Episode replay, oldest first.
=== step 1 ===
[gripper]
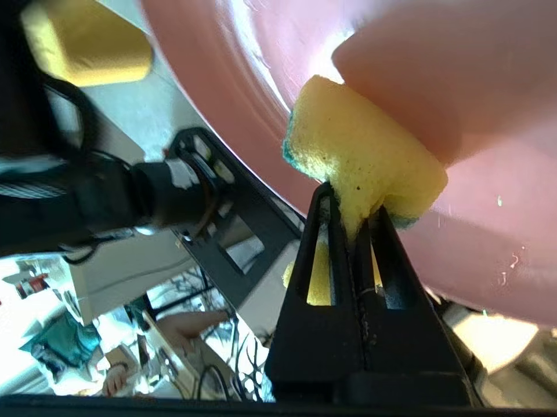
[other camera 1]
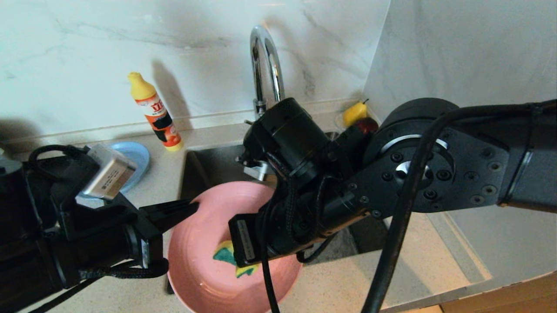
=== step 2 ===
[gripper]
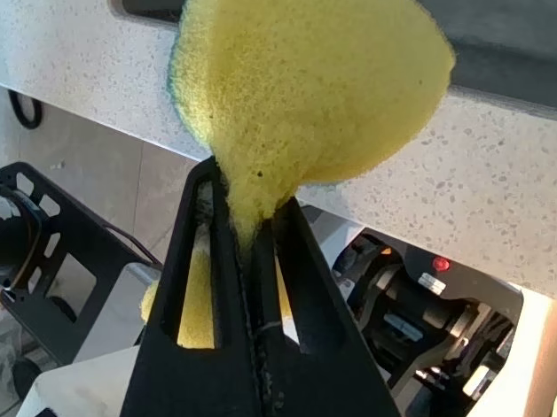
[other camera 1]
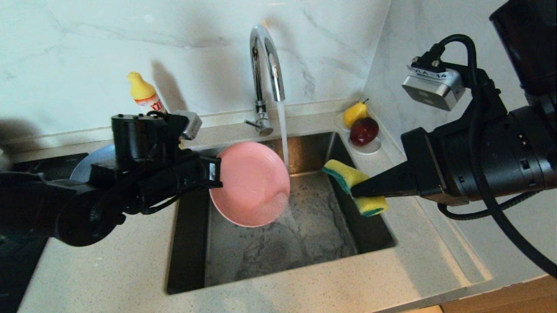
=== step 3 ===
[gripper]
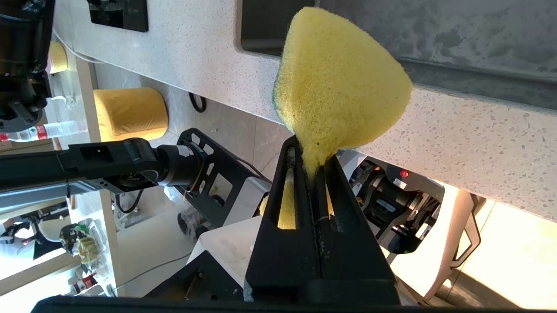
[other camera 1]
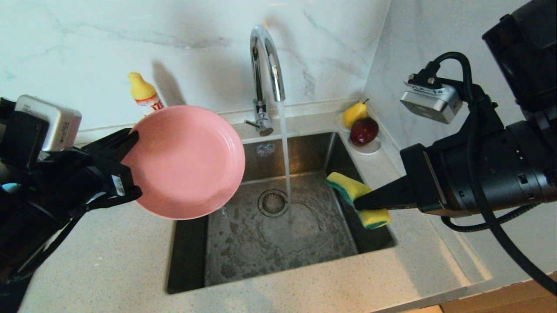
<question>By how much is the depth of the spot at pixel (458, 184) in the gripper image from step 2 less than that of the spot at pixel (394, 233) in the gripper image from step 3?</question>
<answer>72 centimetres</answer>
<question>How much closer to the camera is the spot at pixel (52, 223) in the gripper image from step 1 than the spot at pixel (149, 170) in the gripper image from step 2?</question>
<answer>129 centimetres</answer>
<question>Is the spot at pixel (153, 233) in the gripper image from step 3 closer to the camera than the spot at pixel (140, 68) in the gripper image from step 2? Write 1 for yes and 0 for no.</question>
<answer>0</answer>
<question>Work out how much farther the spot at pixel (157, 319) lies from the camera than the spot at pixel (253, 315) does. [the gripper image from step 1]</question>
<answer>~145 centimetres</answer>
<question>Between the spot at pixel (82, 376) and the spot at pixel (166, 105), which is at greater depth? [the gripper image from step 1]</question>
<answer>the spot at pixel (82, 376)</answer>
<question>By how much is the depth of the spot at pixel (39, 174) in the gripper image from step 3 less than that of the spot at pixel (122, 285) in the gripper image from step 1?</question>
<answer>108 centimetres</answer>
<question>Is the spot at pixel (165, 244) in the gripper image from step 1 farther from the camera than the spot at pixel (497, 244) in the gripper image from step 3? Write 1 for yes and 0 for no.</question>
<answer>1</answer>
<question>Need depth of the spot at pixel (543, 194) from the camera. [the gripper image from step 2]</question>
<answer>~34 centimetres</answer>
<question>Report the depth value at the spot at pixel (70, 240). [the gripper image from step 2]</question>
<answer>~58 centimetres</answer>
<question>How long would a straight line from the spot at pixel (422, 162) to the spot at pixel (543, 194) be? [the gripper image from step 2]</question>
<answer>~7 centimetres</answer>
